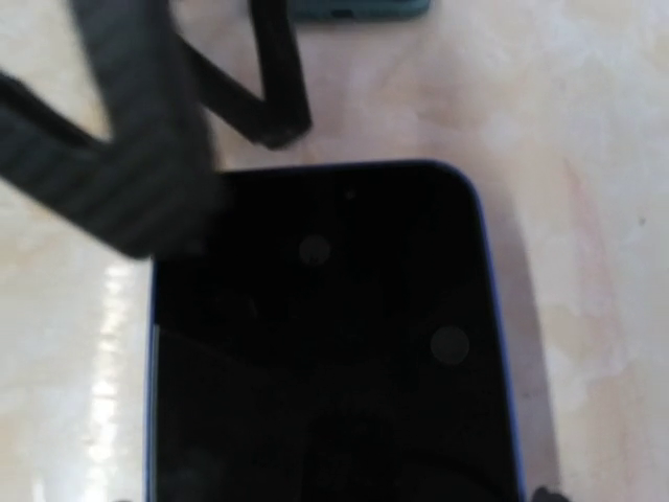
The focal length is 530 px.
Report the depth value at pixel (307, 443). Tell me briefly.
=> About 95 mm from the camera.
Give an estimate of the distance between pixel (560, 190) and pixel (161, 383). Tell me briefly.
=> ~128 mm
What's the distance from my viewpoint to pixel (512, 284)? Tell me briefly.
=> 145 mm.
Tell me: pixel (161, 383) or pixel (581, 30), which is nearer the camera? Answer in a sentence.
=> Pixel (161, 383) is nearer the lens.
